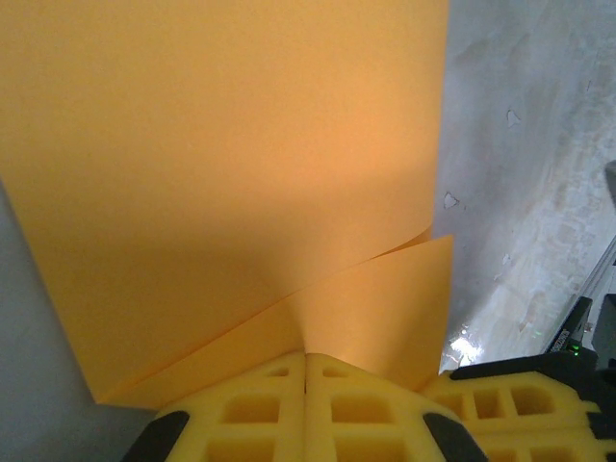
What three-part shift, in the hand's frame, reaches the orange sheet at (208, 156)?
16 mm left, 56 mm up, 7 mm back
